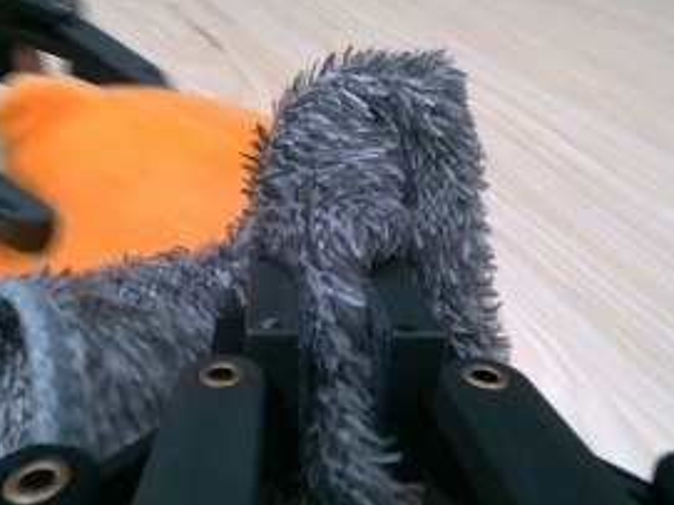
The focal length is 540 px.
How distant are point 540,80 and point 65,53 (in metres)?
0.279

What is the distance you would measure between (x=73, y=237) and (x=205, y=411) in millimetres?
84

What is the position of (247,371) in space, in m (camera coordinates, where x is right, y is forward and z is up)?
(-0.012, 0.068, -0.015)

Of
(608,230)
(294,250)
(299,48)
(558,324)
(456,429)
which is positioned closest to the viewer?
(456,429)

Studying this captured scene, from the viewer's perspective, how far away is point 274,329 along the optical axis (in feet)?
0.243

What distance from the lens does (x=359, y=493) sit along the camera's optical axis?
77mm

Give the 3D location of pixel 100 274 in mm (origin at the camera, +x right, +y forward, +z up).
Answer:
(-45, 99, -4)

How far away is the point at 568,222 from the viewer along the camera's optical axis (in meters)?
0.266

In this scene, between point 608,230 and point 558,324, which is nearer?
point 558,324

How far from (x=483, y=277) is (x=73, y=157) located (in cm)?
11.0

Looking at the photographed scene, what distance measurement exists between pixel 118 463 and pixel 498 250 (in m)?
0.217

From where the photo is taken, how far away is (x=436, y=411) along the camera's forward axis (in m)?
0.070

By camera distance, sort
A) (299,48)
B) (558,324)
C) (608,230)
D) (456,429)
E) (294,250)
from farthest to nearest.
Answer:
(299,48) > (608,230) > (558,324) > (294,250) > (456,429)

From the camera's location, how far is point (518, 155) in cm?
29.8

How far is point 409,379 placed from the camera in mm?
76

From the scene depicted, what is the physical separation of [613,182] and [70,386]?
0.899 ft

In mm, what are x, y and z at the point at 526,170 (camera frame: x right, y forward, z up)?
(95, 290, 42)

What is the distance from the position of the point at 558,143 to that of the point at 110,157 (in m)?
0.244

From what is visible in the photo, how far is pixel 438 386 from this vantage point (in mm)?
71

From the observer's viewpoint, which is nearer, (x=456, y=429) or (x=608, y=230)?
(x=456, y=429)

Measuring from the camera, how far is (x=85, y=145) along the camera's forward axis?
14.1 cm

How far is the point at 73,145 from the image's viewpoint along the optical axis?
0.464ft

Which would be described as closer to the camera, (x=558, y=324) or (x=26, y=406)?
(x=26, y=406)
